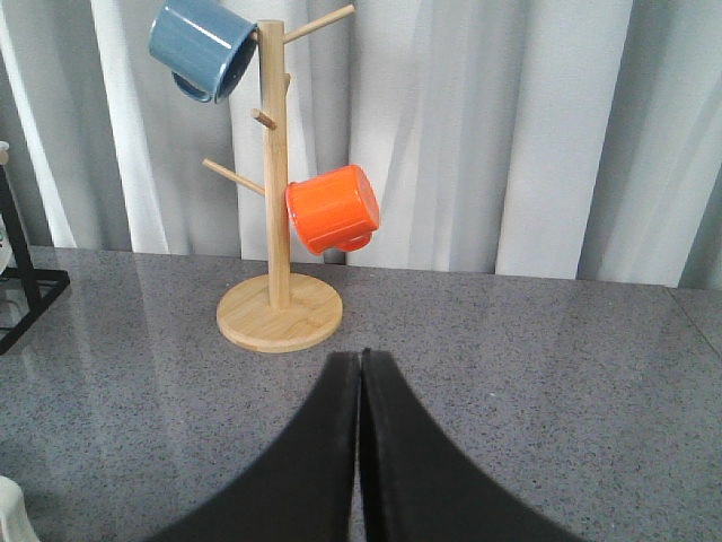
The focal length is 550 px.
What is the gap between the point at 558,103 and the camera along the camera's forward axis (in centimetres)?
56.5

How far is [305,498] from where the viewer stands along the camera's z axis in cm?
6.4

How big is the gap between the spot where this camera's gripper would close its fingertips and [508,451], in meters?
0.369

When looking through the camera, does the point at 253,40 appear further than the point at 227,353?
No

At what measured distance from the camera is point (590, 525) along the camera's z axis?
1.278ft

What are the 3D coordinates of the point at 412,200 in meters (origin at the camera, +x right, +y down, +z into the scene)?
(0.063, -0.066, 0.633)

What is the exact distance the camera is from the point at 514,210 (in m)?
0.639

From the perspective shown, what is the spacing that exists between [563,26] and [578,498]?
1.358 feet

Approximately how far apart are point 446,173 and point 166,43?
1.045ft

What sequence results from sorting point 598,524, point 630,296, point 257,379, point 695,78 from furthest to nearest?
point 630,296
point 695,78
point 257,379
point 598,524

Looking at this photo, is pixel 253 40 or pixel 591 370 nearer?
pixel 253 40

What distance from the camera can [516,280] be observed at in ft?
2.190

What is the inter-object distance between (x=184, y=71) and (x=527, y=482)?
42.2 centimetres

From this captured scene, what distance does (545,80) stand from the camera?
0.558 meters

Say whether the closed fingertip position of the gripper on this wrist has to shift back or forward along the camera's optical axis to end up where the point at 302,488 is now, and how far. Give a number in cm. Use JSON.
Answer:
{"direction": "back", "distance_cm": 5.0}

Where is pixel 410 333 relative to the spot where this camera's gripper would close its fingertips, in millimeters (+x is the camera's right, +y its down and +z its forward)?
(51, 46, 455)

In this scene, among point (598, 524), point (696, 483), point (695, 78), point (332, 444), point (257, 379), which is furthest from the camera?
point (695, 78)

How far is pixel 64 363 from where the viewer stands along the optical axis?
0.515m

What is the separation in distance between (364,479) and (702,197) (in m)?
0.653

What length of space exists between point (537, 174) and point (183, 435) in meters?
0.440

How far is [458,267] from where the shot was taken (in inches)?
27.42

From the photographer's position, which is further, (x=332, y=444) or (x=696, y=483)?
(x=696, y=483)

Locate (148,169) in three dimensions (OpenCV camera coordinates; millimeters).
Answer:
(-238, -100, 637)

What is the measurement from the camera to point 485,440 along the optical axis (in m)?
0.452

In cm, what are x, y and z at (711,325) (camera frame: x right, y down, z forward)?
(38.1, 7.3, 60.3)

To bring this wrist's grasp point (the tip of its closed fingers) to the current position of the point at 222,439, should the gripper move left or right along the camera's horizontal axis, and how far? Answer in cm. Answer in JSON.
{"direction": "left", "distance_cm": 11.0}

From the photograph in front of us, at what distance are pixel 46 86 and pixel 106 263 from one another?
20.6cm
